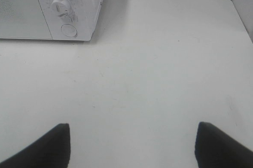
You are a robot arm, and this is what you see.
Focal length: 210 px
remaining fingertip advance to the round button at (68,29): 0.41 m
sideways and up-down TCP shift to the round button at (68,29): Left by 0.14 m / up by 0.01 m
